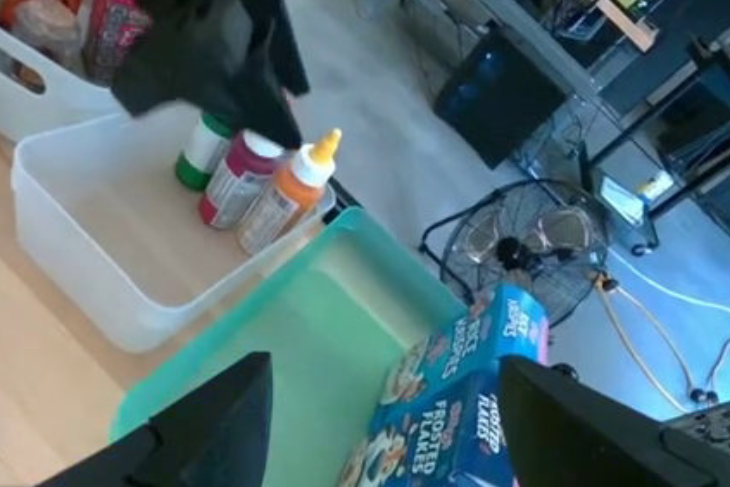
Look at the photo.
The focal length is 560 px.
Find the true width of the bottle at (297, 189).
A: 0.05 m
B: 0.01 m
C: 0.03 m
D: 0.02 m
C: 0.03 m
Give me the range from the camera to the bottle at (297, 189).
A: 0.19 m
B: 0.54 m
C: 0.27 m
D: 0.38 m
D: 0.38 m
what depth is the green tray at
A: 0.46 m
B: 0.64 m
A: 0.46 m
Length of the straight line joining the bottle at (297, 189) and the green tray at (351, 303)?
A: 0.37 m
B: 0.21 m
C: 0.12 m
C: 0.12 m
